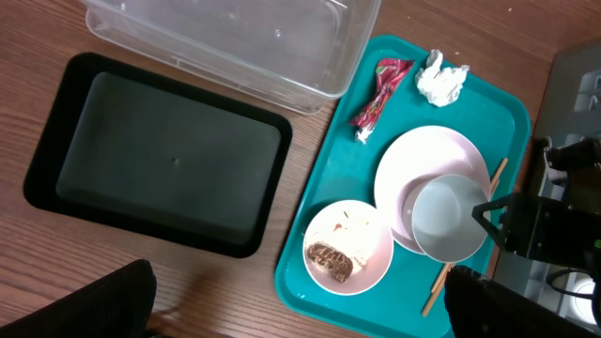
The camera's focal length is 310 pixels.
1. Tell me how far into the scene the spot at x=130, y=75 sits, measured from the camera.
about 380 millimetres
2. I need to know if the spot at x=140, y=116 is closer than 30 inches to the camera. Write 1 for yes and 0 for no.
1
